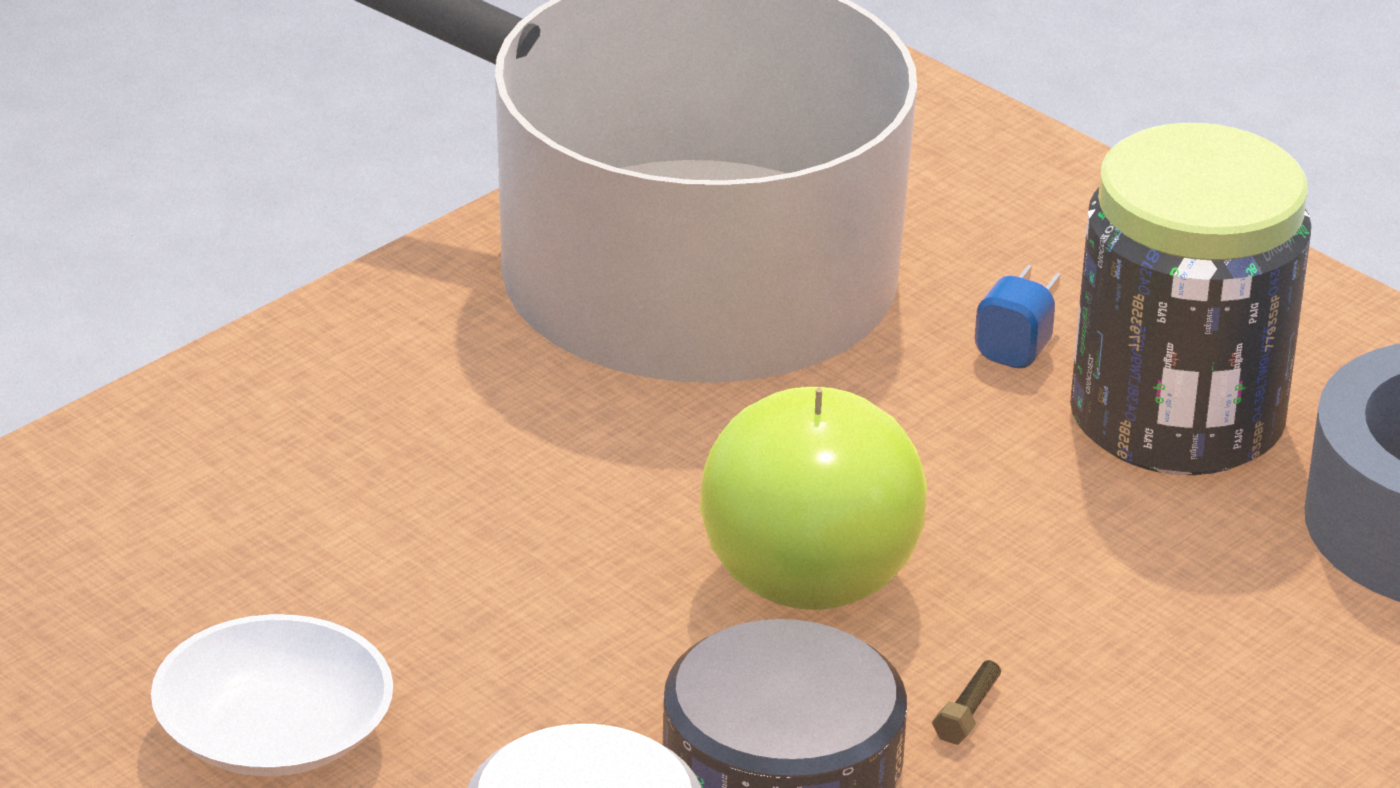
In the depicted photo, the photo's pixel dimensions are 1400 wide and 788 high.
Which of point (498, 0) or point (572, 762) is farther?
point (498, 0)

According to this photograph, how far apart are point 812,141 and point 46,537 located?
1.284ft

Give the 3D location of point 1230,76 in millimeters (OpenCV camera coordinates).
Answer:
(471, -282, 3675)

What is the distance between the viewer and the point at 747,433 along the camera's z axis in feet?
4.935

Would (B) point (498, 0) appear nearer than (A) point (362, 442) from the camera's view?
No

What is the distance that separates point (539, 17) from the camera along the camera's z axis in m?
1.702

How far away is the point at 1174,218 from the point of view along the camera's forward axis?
5.076ft

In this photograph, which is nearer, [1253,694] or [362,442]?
[1253,694]

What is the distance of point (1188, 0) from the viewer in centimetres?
378.5

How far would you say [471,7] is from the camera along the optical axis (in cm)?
169.7

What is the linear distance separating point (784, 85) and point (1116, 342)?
0.238 metres

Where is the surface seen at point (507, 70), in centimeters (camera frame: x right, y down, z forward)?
(-7.8, -13.1, 168.0)

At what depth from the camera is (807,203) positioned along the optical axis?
1614mm

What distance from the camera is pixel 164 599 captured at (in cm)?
152.9

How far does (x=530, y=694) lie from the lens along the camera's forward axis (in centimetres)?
149.0

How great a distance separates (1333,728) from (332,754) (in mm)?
359

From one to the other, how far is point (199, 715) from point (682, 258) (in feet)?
0.926
